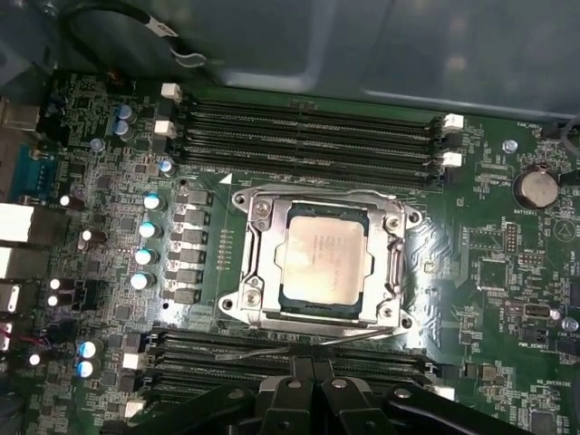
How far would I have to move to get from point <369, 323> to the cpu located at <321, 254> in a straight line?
They're about 1.7 inches apart.

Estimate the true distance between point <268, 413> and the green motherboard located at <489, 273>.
Just about 6.2 inches.

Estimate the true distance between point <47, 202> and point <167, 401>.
Around 4.9 inches, point to point.

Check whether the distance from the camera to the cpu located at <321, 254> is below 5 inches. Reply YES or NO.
NO.

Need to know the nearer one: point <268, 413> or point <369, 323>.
Point <268, 413>, it seems.

